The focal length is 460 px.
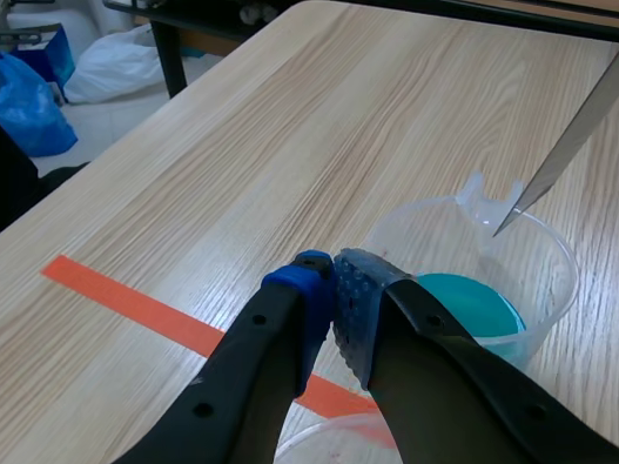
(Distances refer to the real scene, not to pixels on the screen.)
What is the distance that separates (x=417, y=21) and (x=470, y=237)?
43.6cm

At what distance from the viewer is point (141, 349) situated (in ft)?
0.95

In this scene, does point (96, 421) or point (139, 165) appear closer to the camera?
point (96, 421)

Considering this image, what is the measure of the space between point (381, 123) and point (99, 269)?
28.2 centimetres

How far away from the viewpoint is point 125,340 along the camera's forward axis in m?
0.29

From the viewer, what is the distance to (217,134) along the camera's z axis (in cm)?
45.1

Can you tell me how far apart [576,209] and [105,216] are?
14.73 inches

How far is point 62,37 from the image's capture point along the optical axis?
5.902 feet

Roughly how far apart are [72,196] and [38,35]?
5.841 feet

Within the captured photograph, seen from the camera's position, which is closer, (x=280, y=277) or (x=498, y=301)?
(x=280, y=277)

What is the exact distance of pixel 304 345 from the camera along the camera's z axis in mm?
97

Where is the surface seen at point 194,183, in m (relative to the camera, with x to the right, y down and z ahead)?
(-0.101, -0.042, 0.402)

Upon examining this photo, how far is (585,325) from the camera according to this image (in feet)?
0.95

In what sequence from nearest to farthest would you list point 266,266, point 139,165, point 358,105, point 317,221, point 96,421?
point 96,421, point 266,266, point 317,221, point 139,165, point 358,105

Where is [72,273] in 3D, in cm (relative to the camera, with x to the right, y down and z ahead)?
(-17.6, 3.0, 33.5)

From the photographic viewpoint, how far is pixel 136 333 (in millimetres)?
298

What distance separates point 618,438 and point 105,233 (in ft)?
1.20

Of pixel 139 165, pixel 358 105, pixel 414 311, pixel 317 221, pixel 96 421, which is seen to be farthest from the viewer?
pixel 358 105

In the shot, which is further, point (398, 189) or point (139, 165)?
point (139, 165)

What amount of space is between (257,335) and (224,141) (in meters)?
0.39

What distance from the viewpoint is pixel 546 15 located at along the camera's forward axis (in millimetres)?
578

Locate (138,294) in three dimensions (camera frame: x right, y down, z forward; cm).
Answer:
(-12.1, 4.4, 32.0)

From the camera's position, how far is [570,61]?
51.1cm
